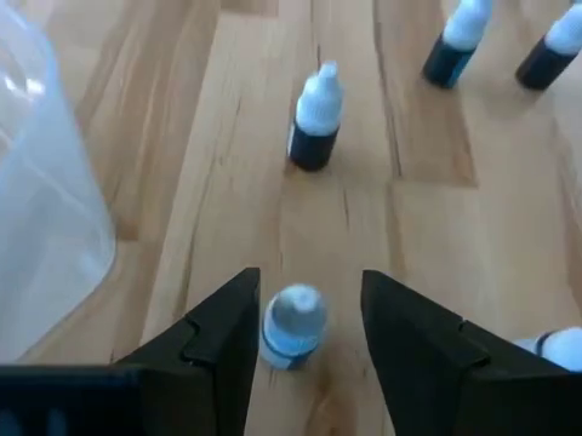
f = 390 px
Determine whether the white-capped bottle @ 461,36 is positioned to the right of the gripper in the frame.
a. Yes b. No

a

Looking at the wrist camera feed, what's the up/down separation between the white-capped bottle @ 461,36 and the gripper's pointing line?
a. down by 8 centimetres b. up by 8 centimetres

b

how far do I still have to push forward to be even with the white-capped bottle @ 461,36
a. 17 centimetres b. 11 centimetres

b

